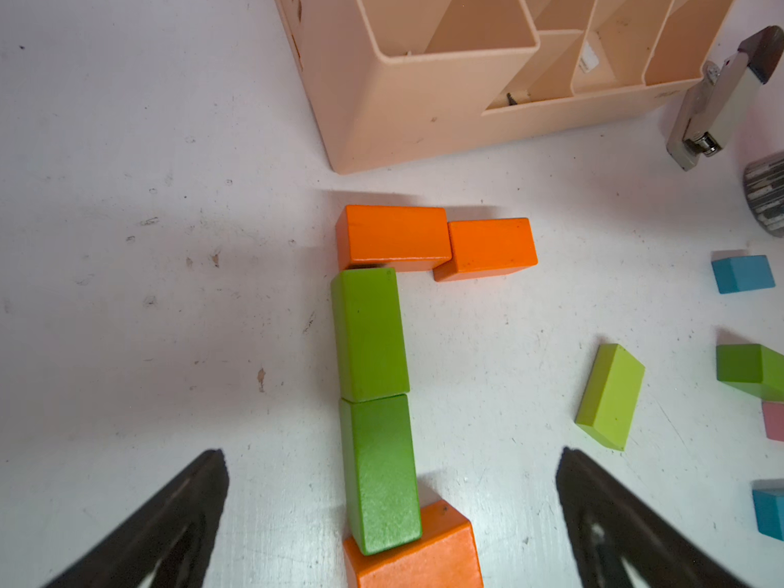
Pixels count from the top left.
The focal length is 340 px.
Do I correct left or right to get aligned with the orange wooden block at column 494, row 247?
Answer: Right.
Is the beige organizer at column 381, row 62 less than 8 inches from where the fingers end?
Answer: Yes.
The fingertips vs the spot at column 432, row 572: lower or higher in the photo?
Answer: Higher.
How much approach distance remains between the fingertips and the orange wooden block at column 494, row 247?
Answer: About 4.8 inches.
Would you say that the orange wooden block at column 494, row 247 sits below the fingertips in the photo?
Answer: No.
